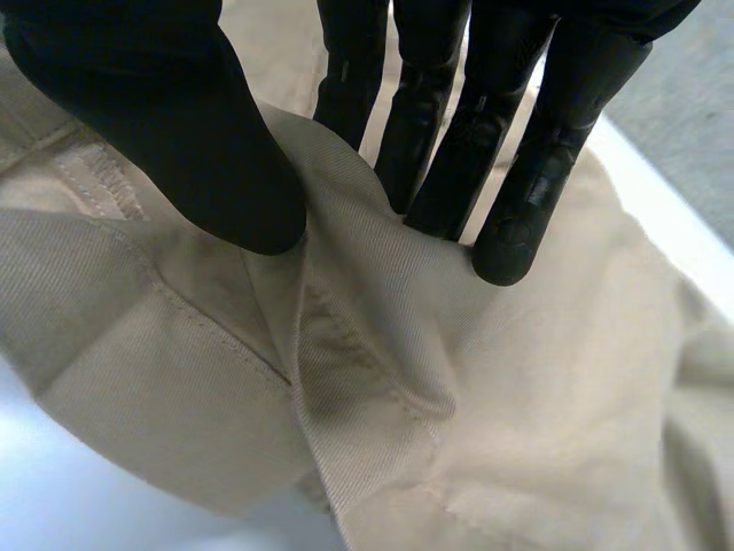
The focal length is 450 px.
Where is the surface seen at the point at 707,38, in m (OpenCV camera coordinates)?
(0.527, -0.357, 0.686)

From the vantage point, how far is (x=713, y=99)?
0.67 meters

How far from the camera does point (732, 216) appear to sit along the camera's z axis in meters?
0.64

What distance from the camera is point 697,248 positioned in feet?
1.86

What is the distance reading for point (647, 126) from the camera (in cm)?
75.0

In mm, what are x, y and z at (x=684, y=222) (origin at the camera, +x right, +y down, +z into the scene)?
(440, -68, 613)

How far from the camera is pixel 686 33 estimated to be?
0.71 m

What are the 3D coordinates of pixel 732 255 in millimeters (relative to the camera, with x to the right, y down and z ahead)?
(517, -23, 626)

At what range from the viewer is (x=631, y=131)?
2.526 feet

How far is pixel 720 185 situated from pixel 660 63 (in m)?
0.23

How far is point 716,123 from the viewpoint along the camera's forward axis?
66.8cm

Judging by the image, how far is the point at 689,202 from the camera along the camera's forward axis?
27.03 inches

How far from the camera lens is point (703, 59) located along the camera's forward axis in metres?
0.69
